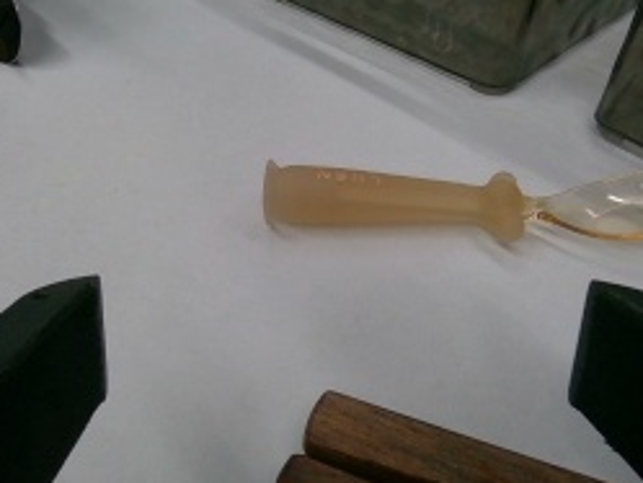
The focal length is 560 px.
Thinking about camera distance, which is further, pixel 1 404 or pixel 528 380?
pixel 528 380

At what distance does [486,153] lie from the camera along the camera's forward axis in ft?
0.667

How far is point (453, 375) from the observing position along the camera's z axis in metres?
0.145

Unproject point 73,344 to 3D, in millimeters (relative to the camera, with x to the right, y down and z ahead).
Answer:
(-36, 15, 78)

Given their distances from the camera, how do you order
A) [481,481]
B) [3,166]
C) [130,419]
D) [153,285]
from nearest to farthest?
[481,481], [130,419], [153,285], [3,166]

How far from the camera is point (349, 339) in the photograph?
0.153 metres

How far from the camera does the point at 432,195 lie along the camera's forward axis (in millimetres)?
176

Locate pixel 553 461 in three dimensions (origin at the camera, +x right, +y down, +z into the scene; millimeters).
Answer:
(52, 50, 129)

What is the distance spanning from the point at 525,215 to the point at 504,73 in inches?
2.89

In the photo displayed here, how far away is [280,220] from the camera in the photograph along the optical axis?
0.180m

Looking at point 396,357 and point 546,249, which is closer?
point 396,357

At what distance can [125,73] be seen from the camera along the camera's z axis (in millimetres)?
256

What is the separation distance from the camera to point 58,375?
0.074 m

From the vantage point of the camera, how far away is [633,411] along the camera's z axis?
3.31 inches

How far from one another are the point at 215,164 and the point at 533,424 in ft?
0.447

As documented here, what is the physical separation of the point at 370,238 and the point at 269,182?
36 mm

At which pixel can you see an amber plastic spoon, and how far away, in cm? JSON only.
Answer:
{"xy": [484, 197], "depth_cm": 17.6}
